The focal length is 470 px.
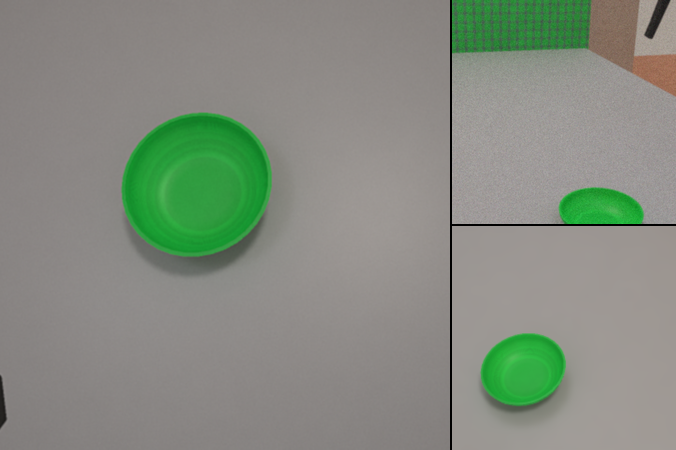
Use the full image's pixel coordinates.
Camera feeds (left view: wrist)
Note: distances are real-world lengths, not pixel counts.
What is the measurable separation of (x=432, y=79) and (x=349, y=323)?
0.222m

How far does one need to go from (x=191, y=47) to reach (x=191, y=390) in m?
0.308

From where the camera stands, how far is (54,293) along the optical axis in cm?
40.1

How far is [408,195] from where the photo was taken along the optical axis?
375 millimetres

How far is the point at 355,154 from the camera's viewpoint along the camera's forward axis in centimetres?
39.2

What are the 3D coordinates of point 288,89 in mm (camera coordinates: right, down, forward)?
(57, -121, 419)

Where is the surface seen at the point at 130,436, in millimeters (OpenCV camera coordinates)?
(-72, 160, 359)

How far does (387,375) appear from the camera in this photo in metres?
0.341

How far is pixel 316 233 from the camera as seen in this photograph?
37.9 centimetres

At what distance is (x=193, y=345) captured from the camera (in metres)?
0.370

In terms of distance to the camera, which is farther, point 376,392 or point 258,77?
point 258,77

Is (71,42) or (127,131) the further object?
(71,42)

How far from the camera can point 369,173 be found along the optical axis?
385 millimetres

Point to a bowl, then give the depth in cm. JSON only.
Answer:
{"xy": [196, 183], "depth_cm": 40.3}

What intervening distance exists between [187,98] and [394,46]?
0.192 m

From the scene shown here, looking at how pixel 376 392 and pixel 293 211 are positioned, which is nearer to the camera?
pixel 376 392

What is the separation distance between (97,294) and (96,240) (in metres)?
0.046

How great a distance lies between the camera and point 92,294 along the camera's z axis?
0.395 metres
